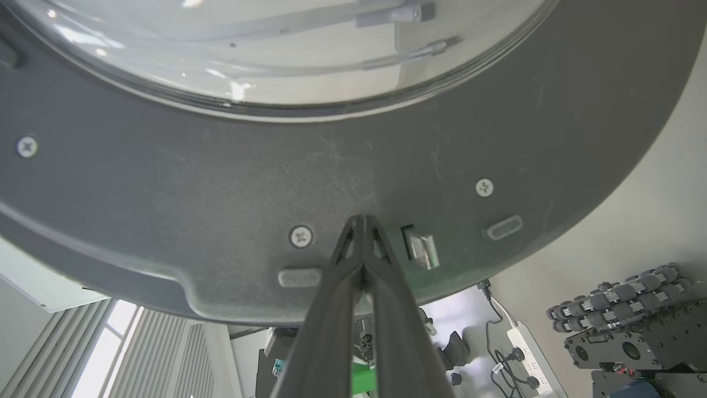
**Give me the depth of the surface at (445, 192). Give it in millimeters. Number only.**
138

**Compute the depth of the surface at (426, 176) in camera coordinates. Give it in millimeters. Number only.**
139

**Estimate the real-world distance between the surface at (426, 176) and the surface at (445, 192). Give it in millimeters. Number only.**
13

